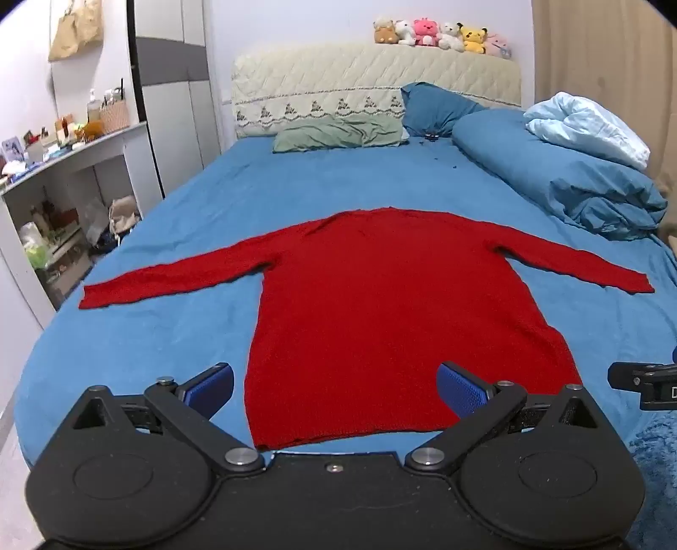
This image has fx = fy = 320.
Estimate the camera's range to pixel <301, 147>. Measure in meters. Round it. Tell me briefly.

1.4 metres, roughly.

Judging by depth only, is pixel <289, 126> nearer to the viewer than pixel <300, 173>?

No.

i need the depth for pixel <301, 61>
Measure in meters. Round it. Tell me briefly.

Around 1.5 metres.

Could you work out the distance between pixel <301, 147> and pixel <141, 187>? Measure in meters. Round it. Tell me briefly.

Estimated: 0.8 metres.

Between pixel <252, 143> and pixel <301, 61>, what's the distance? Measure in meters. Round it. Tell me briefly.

Roughly 0.6 metres in a straight line.

